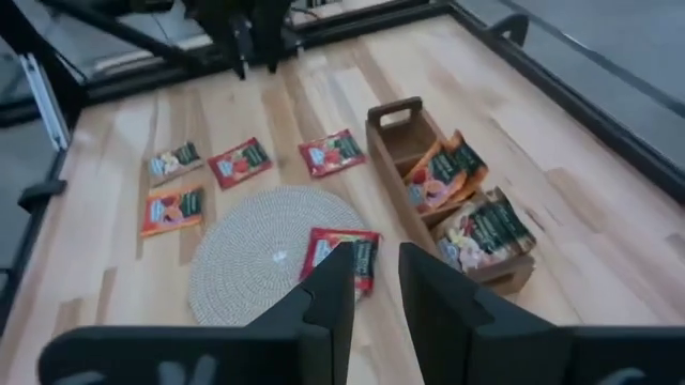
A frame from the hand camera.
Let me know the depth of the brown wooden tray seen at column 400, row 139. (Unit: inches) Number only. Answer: 18.1
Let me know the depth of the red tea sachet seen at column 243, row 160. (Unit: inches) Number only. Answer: 19.0
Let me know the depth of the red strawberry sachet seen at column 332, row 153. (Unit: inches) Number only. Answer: 18.4
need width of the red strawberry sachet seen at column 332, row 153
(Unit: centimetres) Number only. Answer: 7.3
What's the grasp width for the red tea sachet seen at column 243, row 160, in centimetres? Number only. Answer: 7.4
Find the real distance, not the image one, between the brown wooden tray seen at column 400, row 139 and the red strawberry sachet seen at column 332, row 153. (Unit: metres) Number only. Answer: 0.093
